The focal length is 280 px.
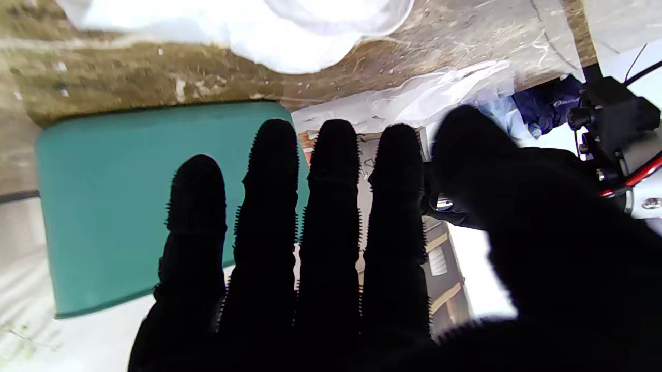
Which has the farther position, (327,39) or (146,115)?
(146,115)

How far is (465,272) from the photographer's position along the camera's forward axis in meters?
1.188

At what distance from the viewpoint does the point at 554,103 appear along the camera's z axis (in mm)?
1082

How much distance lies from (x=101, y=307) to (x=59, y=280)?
0.039m

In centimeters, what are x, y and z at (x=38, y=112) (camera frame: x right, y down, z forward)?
(-20.1, -5.1, 19.6)

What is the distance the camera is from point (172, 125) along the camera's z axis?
0.241 metres

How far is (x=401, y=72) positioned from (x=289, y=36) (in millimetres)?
174

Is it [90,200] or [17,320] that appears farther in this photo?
[17,320]

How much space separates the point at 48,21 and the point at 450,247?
1264 mm

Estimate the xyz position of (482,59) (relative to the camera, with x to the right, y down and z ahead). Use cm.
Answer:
(19.8, -15.4, 34.5)

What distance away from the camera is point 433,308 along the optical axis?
3.301 ft

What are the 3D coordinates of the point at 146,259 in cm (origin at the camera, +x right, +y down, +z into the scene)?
(-13.2, 5.6, 21.3)

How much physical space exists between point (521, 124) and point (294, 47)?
1264 mm

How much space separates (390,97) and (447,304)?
0.994 meters

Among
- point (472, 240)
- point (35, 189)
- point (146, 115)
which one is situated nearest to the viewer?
point (146, 115)

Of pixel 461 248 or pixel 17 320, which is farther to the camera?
pixel 461 248

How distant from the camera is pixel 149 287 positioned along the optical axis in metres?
0.209

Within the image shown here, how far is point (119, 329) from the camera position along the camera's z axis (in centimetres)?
50.6

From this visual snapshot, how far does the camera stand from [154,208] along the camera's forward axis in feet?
0.732

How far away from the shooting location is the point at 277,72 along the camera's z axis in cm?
23.7

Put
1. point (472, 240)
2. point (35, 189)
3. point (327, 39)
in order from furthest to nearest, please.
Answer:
1. point (472, 240)
2. point (35, 189)
3. point (327, 39)

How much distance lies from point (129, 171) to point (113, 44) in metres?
0.104

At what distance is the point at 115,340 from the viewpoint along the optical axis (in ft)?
1.642
